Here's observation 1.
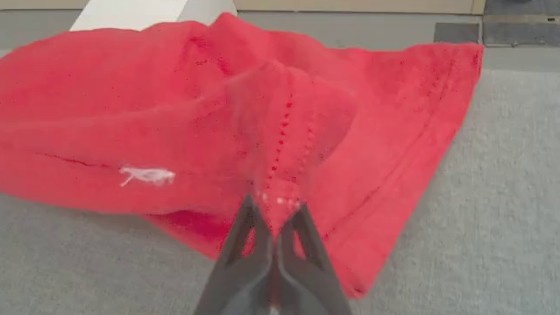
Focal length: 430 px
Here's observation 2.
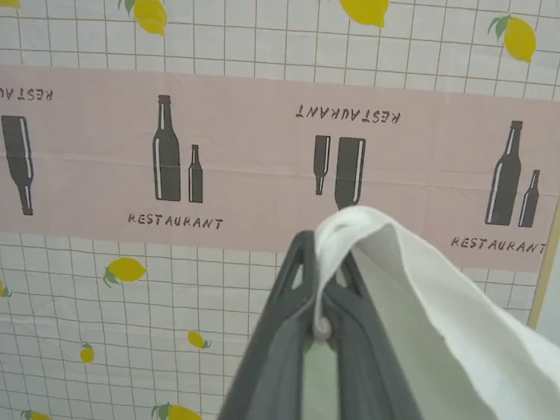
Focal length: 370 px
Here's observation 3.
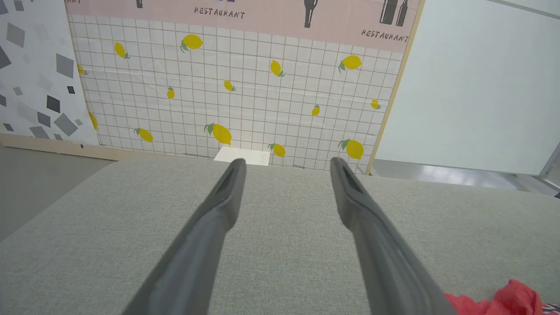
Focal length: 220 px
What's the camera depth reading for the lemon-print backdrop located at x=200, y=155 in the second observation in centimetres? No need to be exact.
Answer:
About 65 centimetres
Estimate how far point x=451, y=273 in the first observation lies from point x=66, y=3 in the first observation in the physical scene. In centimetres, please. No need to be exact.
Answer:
About 117 centimetres
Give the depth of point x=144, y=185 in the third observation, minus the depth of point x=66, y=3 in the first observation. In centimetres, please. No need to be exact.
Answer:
-73 centimetres
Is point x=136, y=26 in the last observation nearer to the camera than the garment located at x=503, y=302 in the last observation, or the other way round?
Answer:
The garment located at x=503, y=302 in the last observation
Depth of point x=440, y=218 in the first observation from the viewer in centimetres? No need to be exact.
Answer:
About 23 centimetres
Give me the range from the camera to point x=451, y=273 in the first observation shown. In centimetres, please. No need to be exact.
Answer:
About 21 centimetres
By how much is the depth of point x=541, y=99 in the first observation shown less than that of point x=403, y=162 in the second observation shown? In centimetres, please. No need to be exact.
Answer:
36 centimetres
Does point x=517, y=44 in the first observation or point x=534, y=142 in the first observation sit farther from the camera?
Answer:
Point x=517, y=44 in the first observation
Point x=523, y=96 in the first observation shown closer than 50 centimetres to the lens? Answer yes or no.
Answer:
Yes
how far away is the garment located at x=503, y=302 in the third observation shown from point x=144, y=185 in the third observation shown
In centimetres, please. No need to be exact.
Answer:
About 50 centimetres
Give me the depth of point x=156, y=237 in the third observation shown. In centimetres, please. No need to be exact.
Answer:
About 26 centimetres
